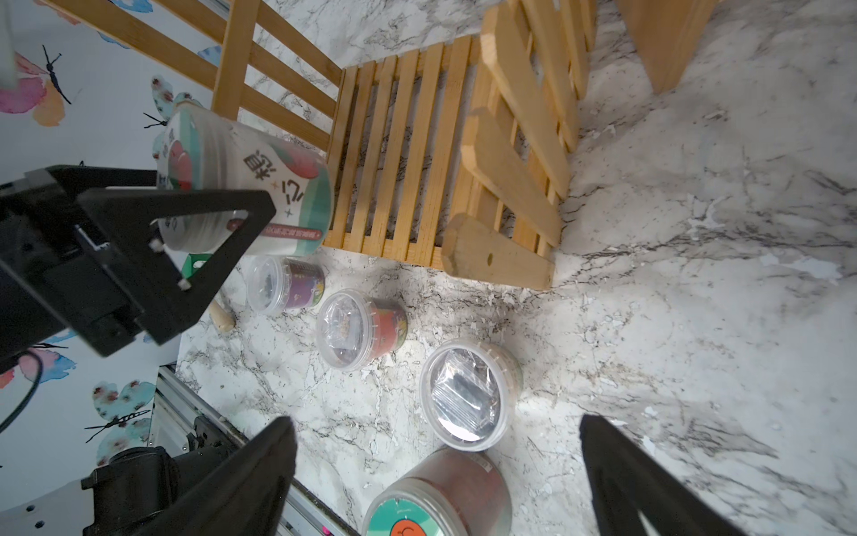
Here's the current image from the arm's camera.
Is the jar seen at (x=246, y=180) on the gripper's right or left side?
Left

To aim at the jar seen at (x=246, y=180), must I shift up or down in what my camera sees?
Up

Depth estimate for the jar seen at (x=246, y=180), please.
179 millimetres

